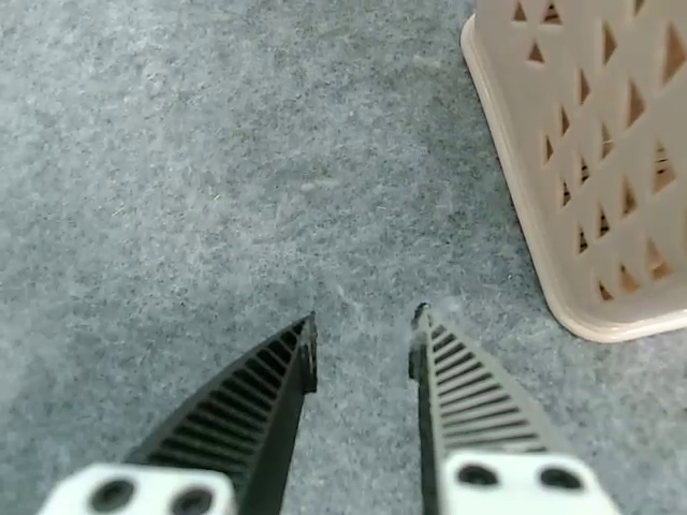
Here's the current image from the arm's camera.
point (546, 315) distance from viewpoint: 7 in.
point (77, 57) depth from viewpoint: 9 in.
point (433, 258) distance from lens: 7 in.
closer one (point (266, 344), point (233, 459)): Point (233, 459).
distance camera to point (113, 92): 8 in.
